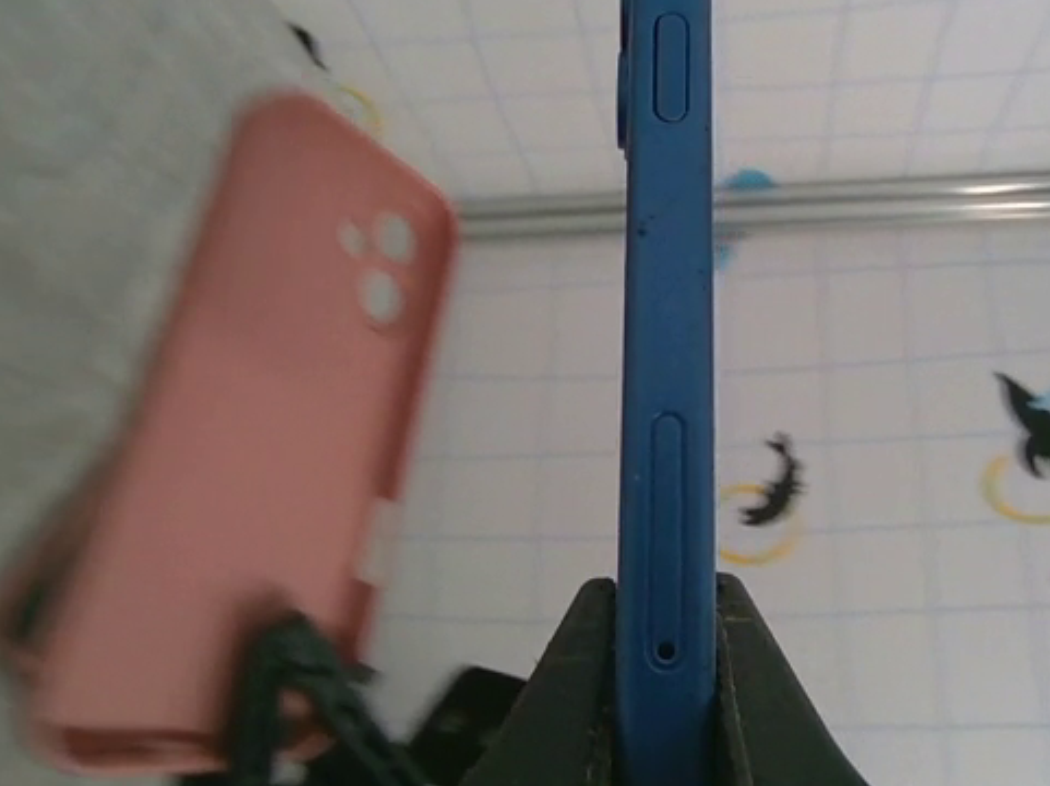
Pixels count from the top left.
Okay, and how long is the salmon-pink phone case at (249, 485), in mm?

148 millimeters

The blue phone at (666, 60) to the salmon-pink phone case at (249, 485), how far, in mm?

154 millimeters

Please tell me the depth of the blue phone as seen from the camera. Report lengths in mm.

83 millimeters

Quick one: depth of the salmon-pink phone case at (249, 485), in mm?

191 millimeters

